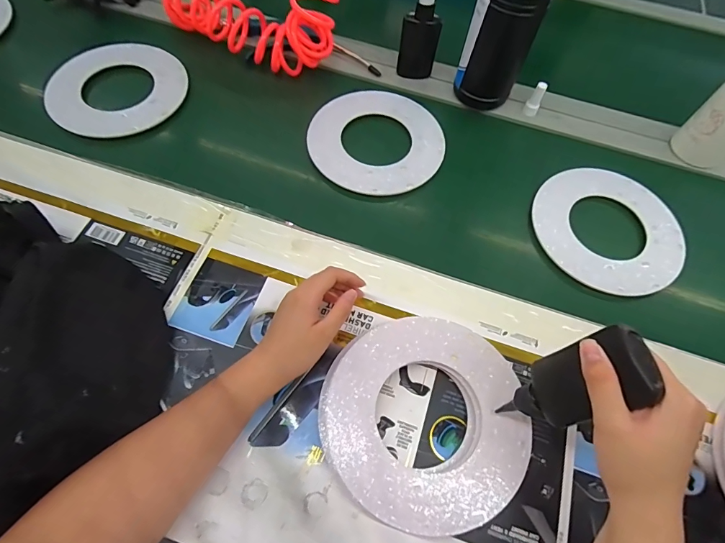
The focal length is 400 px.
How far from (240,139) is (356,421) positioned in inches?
18.67

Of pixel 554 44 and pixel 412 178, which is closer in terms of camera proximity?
pixel 412 178

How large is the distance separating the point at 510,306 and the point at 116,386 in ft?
1.443

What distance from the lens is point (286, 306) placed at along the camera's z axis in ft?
1.313

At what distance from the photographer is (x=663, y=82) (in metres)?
0.898

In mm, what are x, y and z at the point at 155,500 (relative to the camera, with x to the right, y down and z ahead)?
(-175, 194, 341)

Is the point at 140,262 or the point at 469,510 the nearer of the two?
the point at 469,510

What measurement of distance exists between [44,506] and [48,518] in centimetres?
1.2

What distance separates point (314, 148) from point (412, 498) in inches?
17.41

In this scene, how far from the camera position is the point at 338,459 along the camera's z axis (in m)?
0.372

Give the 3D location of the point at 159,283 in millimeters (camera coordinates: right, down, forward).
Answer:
(-232, 14, 460)

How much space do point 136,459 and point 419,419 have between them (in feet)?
0.857

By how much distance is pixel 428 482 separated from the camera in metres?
0.370

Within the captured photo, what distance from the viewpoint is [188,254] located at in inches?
19.01

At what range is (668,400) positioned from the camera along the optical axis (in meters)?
0.268

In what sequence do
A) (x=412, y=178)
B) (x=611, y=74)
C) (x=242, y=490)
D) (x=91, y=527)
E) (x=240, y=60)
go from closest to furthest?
(x=91, y=527), (x=242, y=490), (x=412, y=178), (x=240, y=60), (x=611, y=74)

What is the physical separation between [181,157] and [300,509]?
51.3 centimetres

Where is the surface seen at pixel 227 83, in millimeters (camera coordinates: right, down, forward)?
(-209, -291, 624)

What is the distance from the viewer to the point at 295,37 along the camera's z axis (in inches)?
22.95

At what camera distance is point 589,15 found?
36.58 inches

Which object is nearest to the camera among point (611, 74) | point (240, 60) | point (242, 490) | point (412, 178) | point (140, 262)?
point (242, 490)

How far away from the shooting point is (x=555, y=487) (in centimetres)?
39.1
